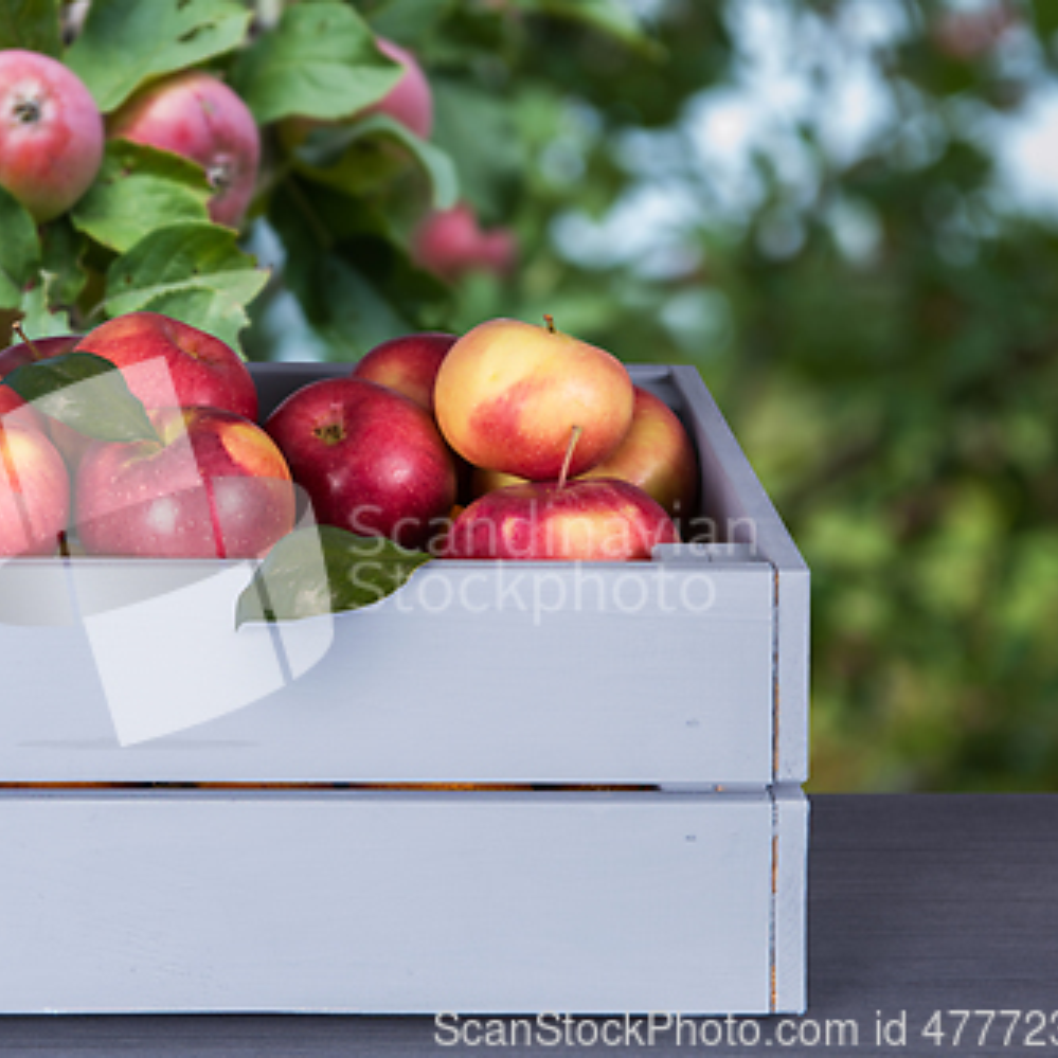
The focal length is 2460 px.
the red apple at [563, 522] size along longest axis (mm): 73
